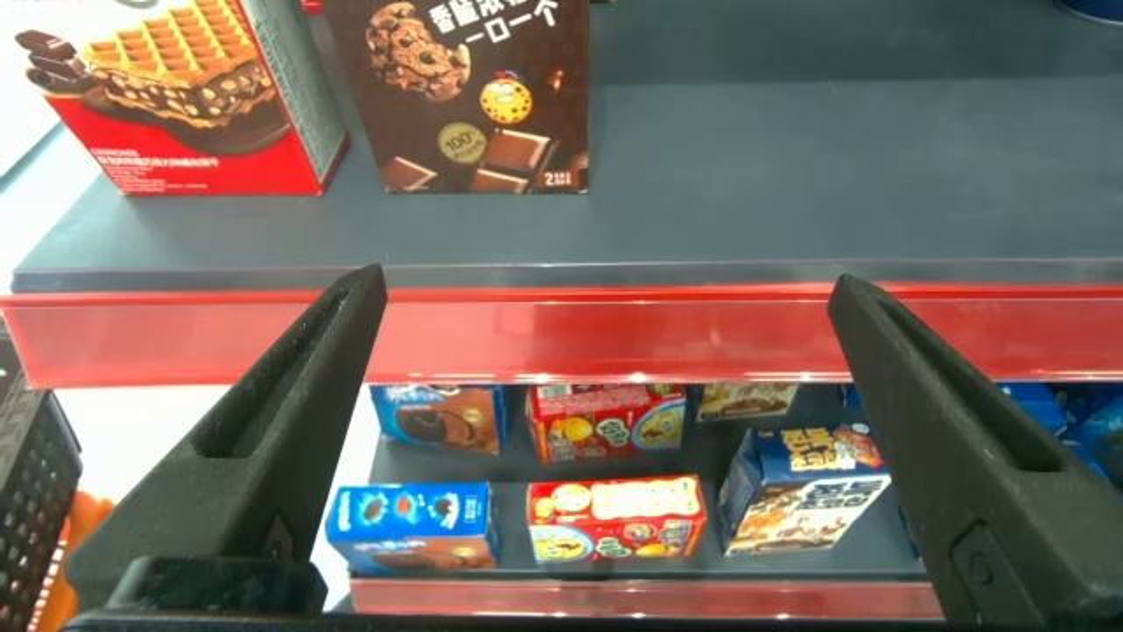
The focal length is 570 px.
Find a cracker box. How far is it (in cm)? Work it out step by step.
Location: (634, 517)
Edges: (529, 524), (706, 515)
Size in the image = √((706 - 529)² + (524 - 515)²) = 177 px
True size ≈ 14.1 cm
Distance from the camera = focal length · true size / size in the image = 570 · 14.1 / 177 = 45.4 cm
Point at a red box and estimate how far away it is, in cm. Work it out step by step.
Location: (593, 422)
Edges: (530, 423), (681, 423)
Size in the image = 681 - 530 = 151 px
True size ≈ 14.1 cm
Distance from the camera = focal length · true size / size in the image = 570 · 14.1 / 151 = 53.2 cm
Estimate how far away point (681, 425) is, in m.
0.54
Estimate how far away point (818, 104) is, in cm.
27.4
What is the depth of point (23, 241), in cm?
22.7
